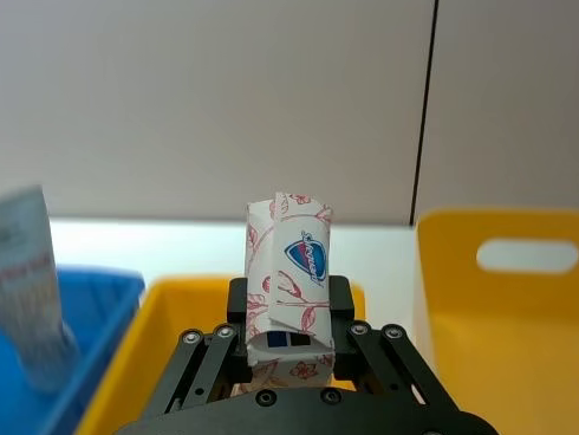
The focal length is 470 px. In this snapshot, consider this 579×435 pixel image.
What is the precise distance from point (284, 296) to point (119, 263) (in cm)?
42.3

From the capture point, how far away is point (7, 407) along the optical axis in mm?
357

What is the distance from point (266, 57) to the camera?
1.512ft

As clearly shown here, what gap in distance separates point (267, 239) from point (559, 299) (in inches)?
13.05

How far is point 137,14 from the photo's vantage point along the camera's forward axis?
0.452 metres

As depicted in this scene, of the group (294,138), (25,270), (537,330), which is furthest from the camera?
(294,138)

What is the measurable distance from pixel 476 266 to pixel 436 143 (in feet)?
0.511

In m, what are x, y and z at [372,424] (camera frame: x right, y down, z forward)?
(0.020, 0.050, 0.111)

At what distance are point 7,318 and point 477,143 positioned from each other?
44.9 centimetres

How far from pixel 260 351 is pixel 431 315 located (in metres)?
0.293

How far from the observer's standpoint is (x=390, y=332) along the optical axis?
0.155m

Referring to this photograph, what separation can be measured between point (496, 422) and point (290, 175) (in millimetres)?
314

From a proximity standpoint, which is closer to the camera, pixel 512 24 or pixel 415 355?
pixel 415 355

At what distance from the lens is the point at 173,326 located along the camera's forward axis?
0.391 meters

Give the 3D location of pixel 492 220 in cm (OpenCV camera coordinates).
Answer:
(15.6, 0.3, 36.4)

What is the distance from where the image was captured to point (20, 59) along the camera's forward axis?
0.489m

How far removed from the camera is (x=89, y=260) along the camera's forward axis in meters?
0.535

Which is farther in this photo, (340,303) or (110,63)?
(110,63)

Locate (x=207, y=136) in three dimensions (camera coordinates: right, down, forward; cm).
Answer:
(-9.1, -8.9, 51.3)

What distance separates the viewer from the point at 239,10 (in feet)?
1.446

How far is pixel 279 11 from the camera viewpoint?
438 mm

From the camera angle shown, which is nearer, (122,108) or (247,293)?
(247,293)

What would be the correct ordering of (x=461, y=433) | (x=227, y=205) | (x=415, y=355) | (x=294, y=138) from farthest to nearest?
(x=227, y=205) → (x=294, y=138) → (x=415, y=355) → (x=461, y=433)
